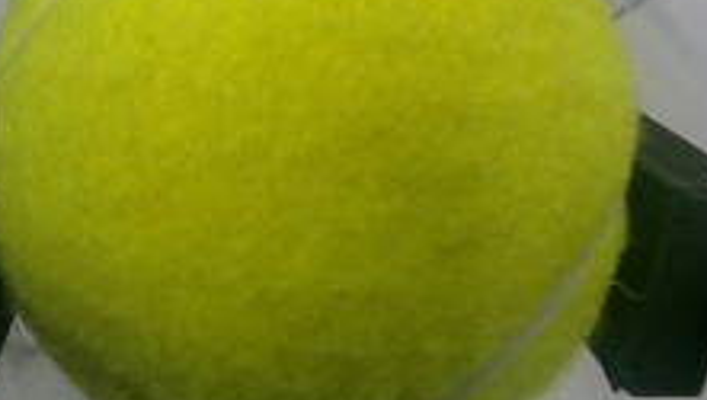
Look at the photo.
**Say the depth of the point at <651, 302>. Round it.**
0.08 meters

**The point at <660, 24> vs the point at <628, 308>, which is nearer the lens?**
The point at <628, 308>

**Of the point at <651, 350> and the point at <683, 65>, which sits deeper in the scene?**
The point at <683, 65>

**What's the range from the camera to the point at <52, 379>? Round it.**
0.22 meters

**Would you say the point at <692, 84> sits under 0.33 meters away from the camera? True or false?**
True

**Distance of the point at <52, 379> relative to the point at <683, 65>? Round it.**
0.23 meters

